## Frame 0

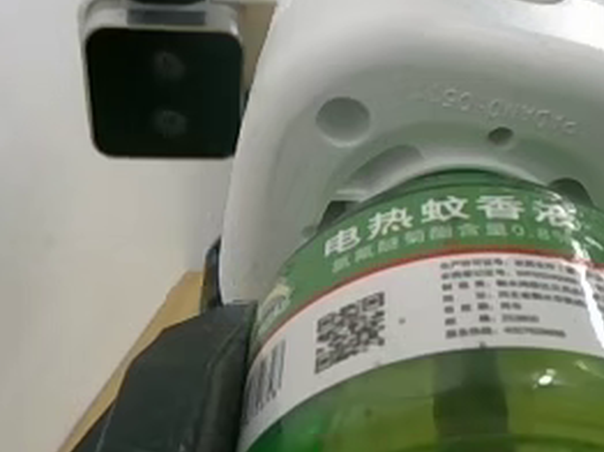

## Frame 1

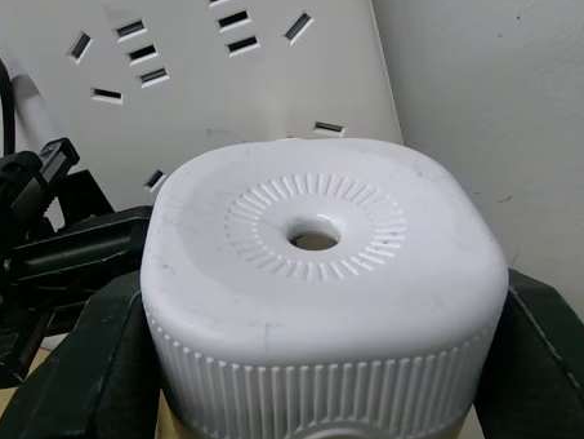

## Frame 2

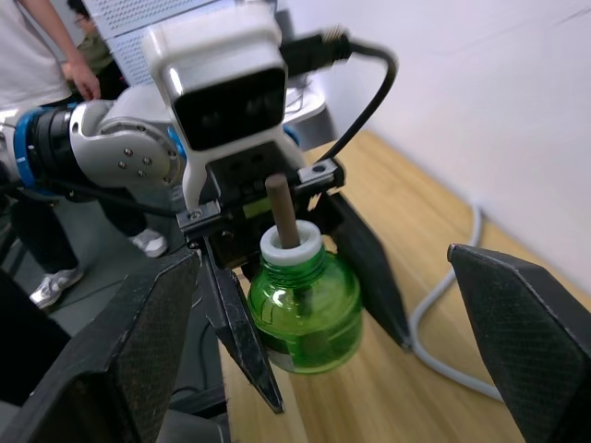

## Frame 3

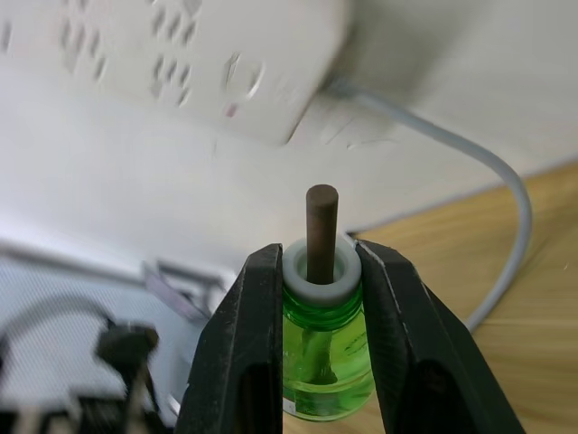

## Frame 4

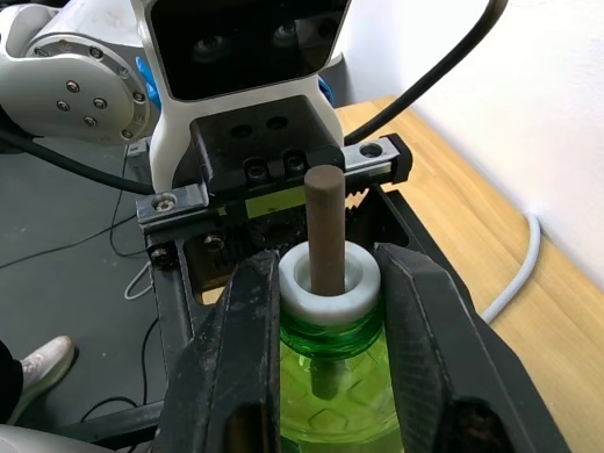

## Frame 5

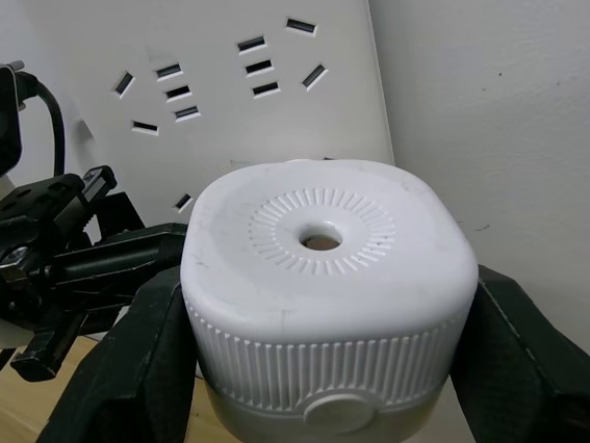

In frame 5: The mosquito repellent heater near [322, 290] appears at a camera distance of 6.7 cm.
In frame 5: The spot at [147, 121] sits 13.1 cm from the camera.
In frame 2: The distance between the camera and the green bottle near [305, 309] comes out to 11.8 cm.
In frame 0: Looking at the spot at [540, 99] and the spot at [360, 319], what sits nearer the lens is the spot at [360, 319].
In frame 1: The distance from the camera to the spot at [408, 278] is 7.2 cm.
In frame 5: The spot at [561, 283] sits 16.6 cm from the camera.
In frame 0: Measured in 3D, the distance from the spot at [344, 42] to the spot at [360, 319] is 3.8 cm.
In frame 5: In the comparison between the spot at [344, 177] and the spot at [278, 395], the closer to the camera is the spot at [278, 395].
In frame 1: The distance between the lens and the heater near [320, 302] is 6.7 cm.
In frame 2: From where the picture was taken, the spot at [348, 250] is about 15.1 cm away.
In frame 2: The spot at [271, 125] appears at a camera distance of 13.8 cm.
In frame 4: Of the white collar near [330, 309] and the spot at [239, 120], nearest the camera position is the white collar near [330, 309].
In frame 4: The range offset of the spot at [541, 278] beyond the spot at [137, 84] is 15.0 cm.
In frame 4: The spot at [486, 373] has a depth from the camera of 6.3 cm.
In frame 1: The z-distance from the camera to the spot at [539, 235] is 18.0 cm.
